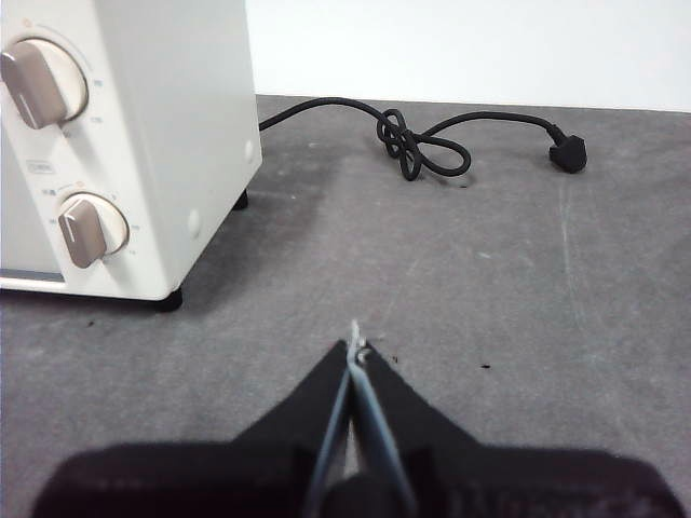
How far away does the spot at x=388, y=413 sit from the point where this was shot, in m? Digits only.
0.088
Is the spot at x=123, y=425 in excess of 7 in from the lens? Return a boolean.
True
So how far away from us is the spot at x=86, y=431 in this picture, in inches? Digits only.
9.7
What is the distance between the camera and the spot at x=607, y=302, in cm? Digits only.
33.9
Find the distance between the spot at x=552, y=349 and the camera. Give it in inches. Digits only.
11.8
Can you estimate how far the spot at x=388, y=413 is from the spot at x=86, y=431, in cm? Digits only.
22.1
